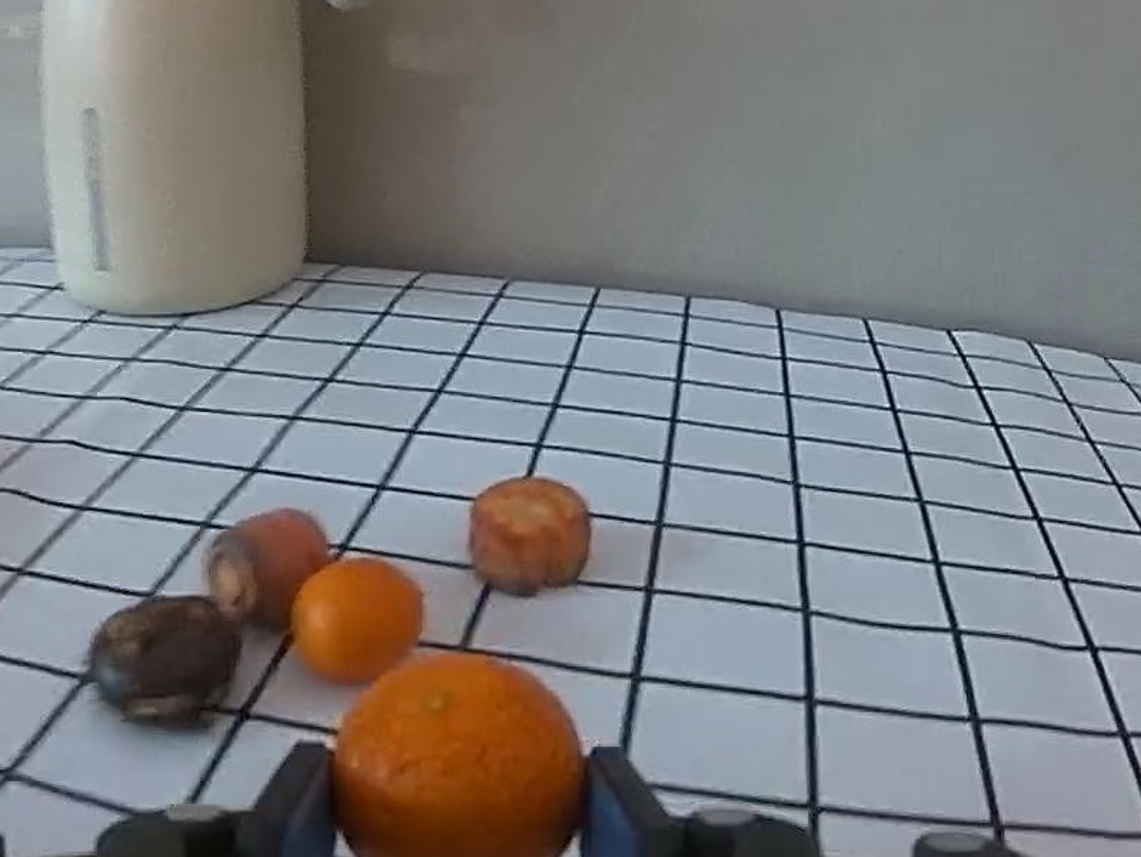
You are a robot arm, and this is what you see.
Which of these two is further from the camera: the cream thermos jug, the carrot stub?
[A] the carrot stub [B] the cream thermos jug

[B] the cream thermos jug

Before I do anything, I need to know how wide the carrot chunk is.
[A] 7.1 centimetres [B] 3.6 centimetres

[B] 3.6 centimetres

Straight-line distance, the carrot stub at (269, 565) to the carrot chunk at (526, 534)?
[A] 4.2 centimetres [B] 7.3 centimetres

[B] 7.3 centimetres

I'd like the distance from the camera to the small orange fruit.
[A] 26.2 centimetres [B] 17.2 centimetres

[A] 26.2 centimetres

